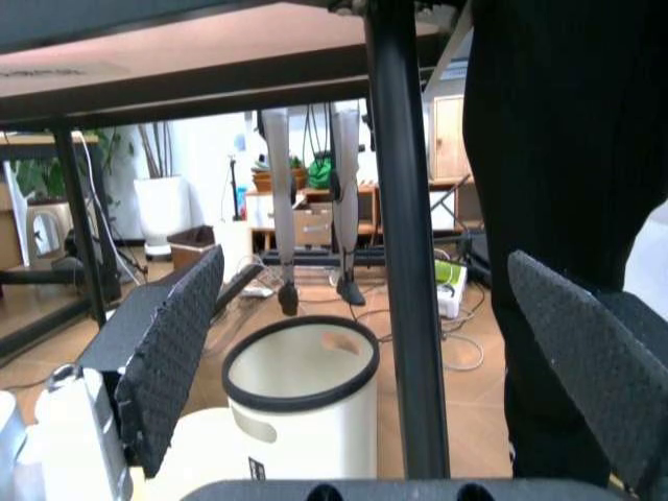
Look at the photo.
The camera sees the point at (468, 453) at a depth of 0.90 m.
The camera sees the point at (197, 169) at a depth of 2.91 m.
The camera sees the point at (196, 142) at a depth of 2.87 m.
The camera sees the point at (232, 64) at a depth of 0.63 m.
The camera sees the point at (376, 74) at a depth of 0.30 m.
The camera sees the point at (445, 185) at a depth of 2.18 m.
